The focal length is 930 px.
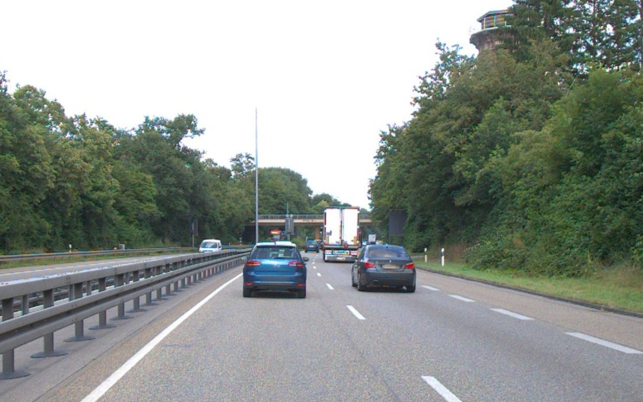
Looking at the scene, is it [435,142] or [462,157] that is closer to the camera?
[462,157]

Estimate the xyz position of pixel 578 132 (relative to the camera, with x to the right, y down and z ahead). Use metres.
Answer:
(10.10, -2.56, 37.38)

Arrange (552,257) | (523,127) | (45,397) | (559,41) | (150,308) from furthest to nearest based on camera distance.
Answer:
(559,41)
(523,127)
(552,257)
(150,308)
(45,397)

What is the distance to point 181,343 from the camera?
44.7ft

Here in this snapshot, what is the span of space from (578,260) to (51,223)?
5039 cm

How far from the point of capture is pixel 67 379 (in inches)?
394

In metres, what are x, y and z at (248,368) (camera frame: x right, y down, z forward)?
(-0.89, 1.93, 11.21)

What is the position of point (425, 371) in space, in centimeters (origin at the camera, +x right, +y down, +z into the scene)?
(125, 196, 1126)

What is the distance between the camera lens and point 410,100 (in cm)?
6671

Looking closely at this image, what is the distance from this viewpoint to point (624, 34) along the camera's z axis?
6255 cm

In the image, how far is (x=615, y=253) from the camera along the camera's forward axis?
107ft

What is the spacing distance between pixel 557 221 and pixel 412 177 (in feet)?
90.7

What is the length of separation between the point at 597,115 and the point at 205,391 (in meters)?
30.1

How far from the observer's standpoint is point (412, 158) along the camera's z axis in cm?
6442

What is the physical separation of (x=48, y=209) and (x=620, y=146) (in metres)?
53.0

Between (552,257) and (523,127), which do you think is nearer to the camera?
(552,257)

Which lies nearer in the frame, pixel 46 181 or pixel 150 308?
pixel 150 308

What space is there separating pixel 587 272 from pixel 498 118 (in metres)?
22.9

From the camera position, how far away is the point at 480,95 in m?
58.0

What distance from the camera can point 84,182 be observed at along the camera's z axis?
7624 centimetres

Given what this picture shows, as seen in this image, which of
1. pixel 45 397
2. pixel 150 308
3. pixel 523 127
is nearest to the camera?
pixel 45 397

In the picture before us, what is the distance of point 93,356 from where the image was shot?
1222 centimetres

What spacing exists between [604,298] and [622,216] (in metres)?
8.68
